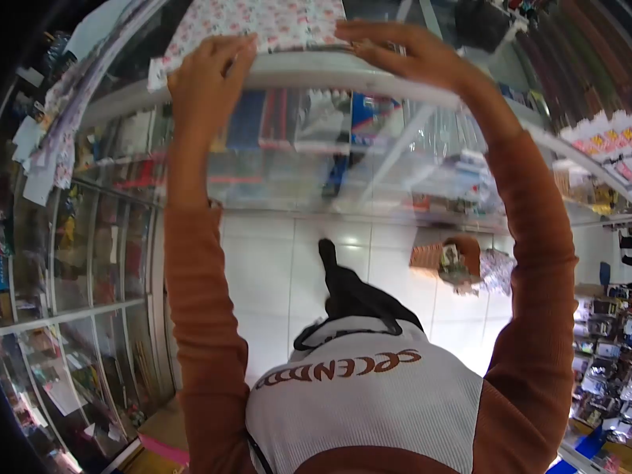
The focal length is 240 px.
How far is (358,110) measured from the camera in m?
0.40

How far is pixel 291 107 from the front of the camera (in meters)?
0.40

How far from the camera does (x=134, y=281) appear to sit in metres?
1.04

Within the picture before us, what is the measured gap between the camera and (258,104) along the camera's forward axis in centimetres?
39.0

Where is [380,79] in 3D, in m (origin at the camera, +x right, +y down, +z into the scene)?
(0.060, -0.160, 0.201)

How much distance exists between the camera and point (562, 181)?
1.282 ft

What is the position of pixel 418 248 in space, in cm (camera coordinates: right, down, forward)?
(53.9, 5.9, 119.8)

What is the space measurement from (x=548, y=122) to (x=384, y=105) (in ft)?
0.96

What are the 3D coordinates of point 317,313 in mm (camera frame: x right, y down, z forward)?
(5, 395, 1226)

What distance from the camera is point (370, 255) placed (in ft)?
4.25

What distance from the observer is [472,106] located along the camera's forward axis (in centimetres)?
17.4

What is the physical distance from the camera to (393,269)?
124.0 cm

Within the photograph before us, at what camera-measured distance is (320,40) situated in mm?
194

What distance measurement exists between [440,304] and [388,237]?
0.49 meters
